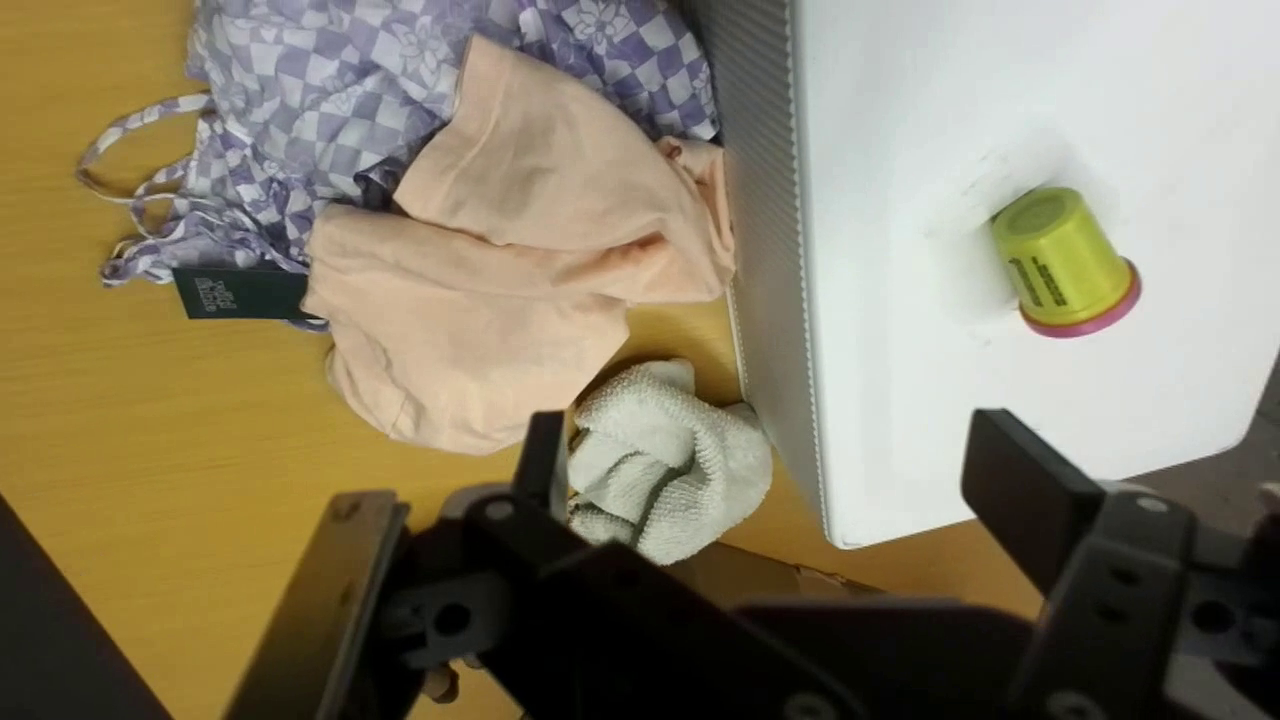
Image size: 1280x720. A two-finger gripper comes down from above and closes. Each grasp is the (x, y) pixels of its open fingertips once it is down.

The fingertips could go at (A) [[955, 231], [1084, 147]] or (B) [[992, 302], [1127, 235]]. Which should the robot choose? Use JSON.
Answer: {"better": "B", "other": "slips"}

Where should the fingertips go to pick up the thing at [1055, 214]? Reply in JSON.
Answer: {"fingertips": [[984, 320], [1108, 192]]}

